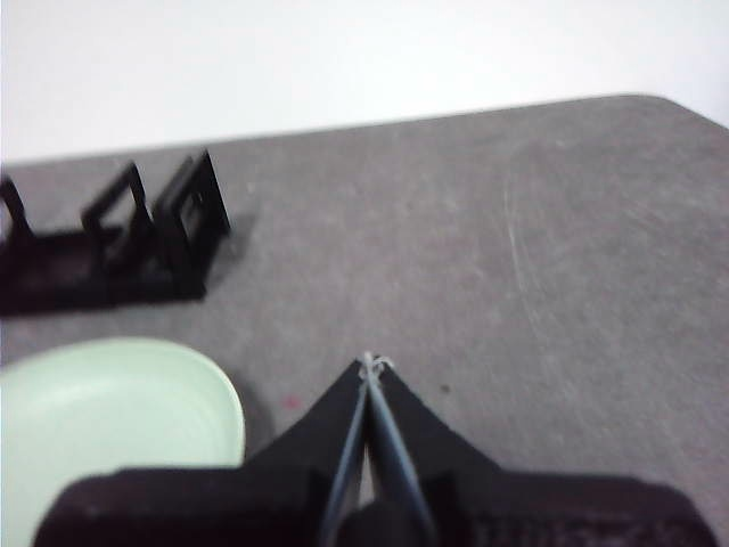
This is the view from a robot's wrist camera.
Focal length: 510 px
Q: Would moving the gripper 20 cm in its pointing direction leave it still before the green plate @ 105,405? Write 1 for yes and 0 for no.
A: 0
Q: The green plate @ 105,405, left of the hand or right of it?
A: left
